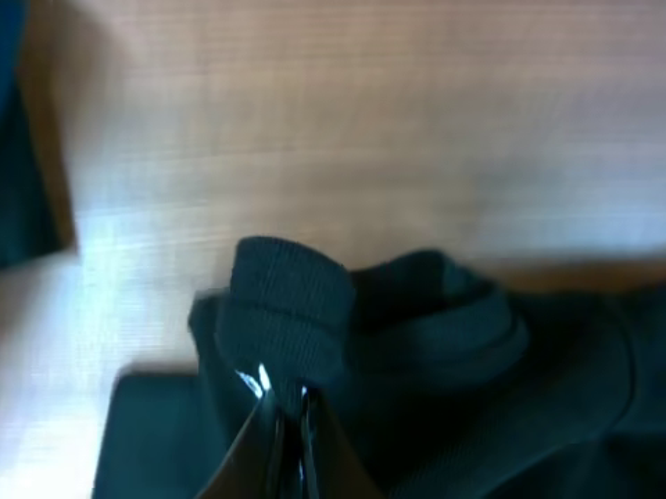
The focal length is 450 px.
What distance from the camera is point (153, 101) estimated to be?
8.44 inches

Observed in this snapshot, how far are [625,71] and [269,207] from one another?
0.20 m

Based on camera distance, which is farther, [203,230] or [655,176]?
[655,176]

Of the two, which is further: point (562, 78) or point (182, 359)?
point (562, 78)

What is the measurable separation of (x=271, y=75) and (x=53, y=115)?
10.8cm

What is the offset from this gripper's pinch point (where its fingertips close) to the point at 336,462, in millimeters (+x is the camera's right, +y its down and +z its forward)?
(9, -4, -32)

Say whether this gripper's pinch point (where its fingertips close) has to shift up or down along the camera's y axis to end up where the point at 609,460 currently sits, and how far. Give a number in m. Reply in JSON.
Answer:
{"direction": "down", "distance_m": 0.076}

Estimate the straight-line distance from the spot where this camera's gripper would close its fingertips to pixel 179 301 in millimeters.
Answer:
141

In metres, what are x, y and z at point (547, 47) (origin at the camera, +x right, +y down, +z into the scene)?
(0.110, -0.105, 0.241)

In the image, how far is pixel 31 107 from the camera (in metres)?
0.21

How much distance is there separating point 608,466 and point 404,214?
0.552 ft

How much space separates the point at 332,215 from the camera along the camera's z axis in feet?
0.75

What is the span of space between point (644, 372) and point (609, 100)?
14.2 centimetres

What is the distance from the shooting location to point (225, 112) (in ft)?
0.72

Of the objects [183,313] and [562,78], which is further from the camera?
[562,78]

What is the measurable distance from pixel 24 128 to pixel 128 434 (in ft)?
0.49

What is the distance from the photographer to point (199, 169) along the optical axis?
0.716 feet

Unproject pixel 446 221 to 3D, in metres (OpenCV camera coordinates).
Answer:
(0.057, -0.015, 0.235)

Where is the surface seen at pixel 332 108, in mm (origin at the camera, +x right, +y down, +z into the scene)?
(-1, -71, 226)

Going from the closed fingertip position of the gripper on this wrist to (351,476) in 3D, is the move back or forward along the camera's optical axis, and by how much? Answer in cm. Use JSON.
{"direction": "back", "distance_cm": 3.5}

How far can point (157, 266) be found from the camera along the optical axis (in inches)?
8.52

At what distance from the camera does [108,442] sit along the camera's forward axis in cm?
21.0

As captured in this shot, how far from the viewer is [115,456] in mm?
209

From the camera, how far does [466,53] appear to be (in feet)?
0.77

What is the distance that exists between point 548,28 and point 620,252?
0.12 meters
